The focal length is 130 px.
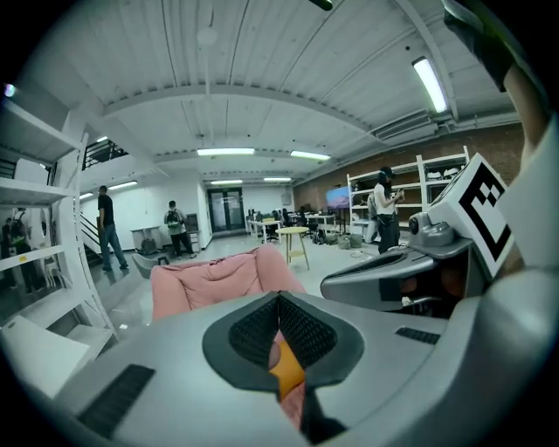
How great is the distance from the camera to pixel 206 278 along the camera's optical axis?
530mm

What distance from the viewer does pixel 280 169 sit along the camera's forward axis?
5.057 metres

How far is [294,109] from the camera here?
194.7 centimetres

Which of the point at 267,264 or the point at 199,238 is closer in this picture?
the point at 267,264

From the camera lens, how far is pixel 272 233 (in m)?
4.696

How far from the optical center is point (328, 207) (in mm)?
4761

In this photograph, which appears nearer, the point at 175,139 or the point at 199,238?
the point at 175,139

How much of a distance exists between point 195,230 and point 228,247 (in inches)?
49.66

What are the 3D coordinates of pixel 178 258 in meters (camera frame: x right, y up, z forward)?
(-2.796, -0.967, 3.138)

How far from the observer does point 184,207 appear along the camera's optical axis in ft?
12.503

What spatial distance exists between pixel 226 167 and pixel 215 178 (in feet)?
2.579

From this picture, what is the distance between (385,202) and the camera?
5.343 feet

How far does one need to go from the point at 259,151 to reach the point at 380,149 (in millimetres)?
3476

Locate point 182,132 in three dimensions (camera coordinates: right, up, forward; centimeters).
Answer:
(-196.4, 188.8, 201.7)

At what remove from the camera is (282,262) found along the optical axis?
672mm

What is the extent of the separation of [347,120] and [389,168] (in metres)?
1.296

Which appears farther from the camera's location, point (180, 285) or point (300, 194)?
point (300, 194)
